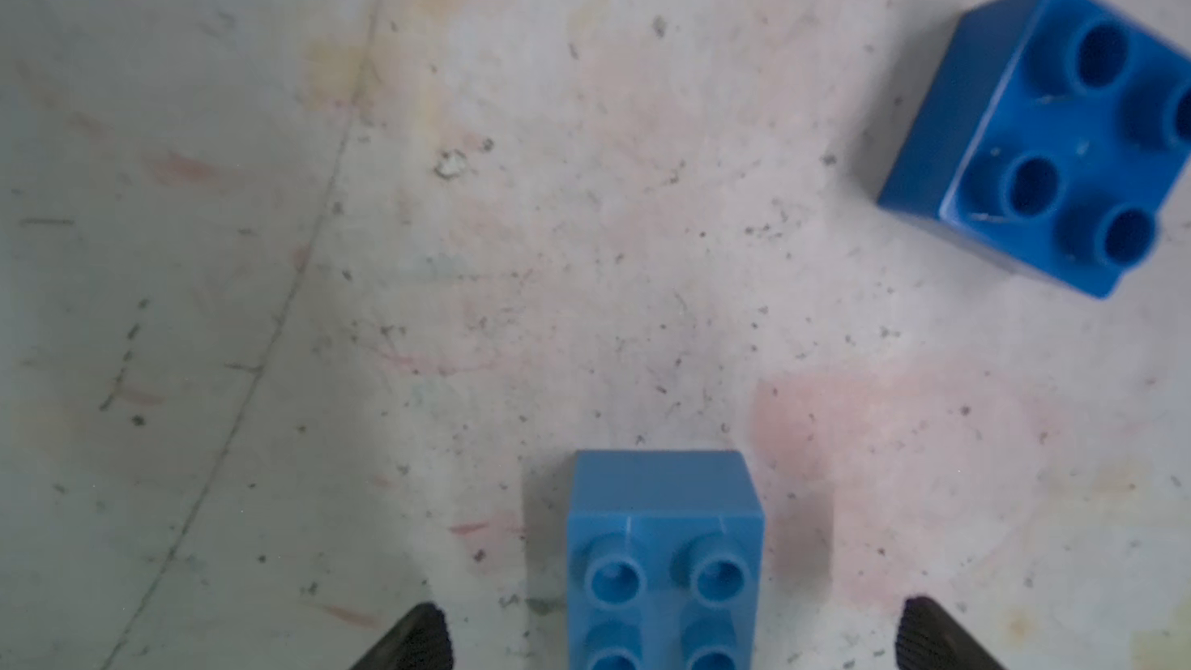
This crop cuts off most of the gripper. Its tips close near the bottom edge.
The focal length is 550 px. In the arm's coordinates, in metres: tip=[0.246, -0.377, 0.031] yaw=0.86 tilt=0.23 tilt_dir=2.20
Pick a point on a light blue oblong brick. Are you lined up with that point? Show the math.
Light blue oblong brick: at (664, 650)
Where the gripper would land: (674, 633)
Offset right in the image ≈ -0.002 m
Offset up in the image ≈ -0.001 m
Image right, in the arm's axes = (cos(yaw), sin(yaw)) = (cos(0.86), sin(0.86)) = (0.652, 0.758)
Image up, in the arm's axes = (-sin(yaw), cos(yaw)) = (-0.758, 0.652)
Move = offset right × image right + offset up × image up = -0.002 × (0.652, 0.758) + (-0.001) × (-0.758, 0.652) = (-0.001, -0.002) m
Goal = tip + move = (0.246, -0.377) + (-0.001, -0.002) = (0.245, -0.379) m
Distance to move = √((-0.001)² + (-0.002)²) = 0.002 m
Lined up (within 0.02 m)? 0.002 < 0.02, so yes
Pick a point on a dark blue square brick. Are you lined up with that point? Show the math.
Dark blue square brick: at (1060, 137)
Where the gripper would land: (674, 633)
Offset right in the image ≈ 0.053 m
Offset up in the image ≈ 0.077 m
Image right, in the arm's axes = (cos(yaw), sin(yaw)) = (cos(0.86), sin(0.86)) = (0.652, 0.758)
Image up, in the arm's axes = (-sin(yaw), cos(yaw)) = (-0.758, 0.652)
Move = offset right × image right + offset up × image up = 0.053 × (0.652, 0.758) + 0.077 × (-0.758, 0.652) = (-0.024, 0.090) m
Goal = tip + move = (0.246, -0.377) + (-0.024, 0.090) = (0.222, -0.287) m
Distance to move = √((-0.024)² + 0.090²) = 0.093 m
Lined up (within 0.02 m)? 0.093 ≥ 0.02, so no
